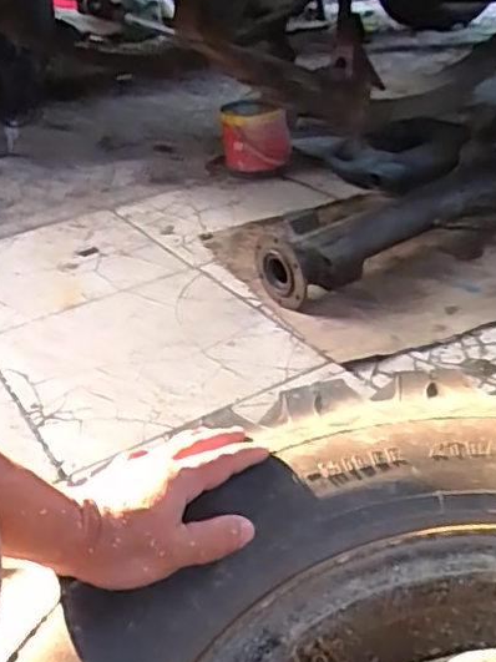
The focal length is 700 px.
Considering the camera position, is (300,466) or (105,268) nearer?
(300,466)

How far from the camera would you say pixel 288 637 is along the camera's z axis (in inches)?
16.88

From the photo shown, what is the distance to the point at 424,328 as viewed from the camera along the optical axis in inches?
41.26

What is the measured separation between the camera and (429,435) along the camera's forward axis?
513mm

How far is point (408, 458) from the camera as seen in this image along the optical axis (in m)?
0.500

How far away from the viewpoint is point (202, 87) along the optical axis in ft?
8.664

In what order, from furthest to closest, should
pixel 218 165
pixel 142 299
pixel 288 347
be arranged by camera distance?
pixel 218 165, pixel 142 299, pixel 288 347

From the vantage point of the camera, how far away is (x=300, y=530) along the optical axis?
46.9 cm

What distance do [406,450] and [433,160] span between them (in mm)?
1122

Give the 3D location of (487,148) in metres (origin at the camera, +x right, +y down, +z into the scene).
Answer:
(0.446, -0.339, 1.329)

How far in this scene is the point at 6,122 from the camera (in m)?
2.045

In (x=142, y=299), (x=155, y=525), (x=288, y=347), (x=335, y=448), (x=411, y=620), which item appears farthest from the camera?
(x=142, y=299)

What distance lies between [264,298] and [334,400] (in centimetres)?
60.5

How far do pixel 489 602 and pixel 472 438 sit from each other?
0.362 feet

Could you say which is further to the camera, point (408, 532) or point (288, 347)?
point (288, 347)

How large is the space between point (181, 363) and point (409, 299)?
15.42 inches

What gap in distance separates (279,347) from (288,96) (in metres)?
0.384

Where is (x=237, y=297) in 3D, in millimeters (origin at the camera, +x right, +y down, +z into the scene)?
(-18, -56, 1176)

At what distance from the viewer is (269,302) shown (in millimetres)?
1154

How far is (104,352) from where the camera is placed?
1.059 m

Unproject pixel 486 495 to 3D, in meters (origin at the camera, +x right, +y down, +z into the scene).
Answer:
(0.162, 0.112, 0.483)

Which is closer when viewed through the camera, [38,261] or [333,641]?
[333,641]

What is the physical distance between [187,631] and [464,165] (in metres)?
1.125
